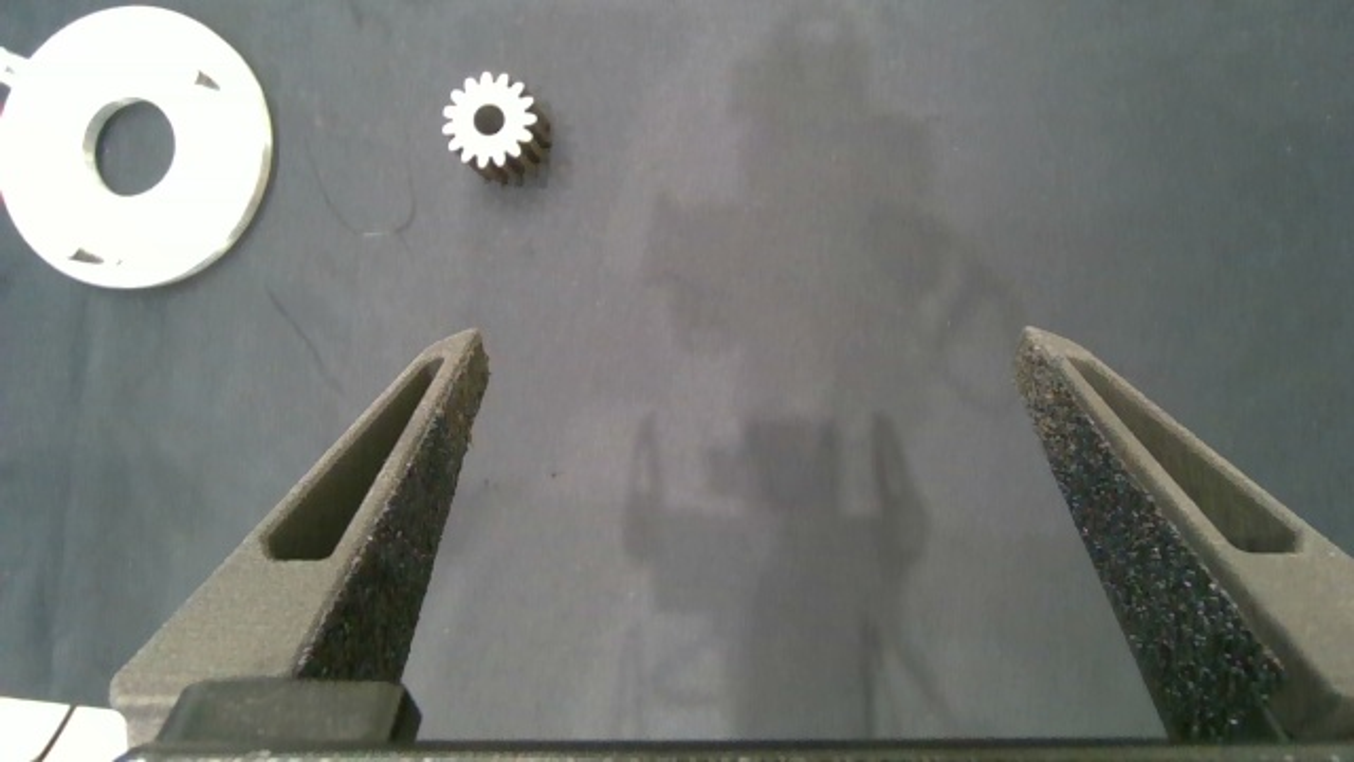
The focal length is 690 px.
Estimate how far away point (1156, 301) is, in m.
0.293
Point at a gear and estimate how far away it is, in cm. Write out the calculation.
Position in the image: (496, 128)
Edge pixels: (463, 88), (527, 170)
Span in pixels = √((527 - 463)² + (170 - 88)²) = 104 px
Physical span ≈ 4.3 cm
Depth = focal length × physical span / span in pixels = 690 × 4.3 / 104 = 28.5 cm
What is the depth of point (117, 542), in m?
0.336
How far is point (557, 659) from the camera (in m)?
0.313
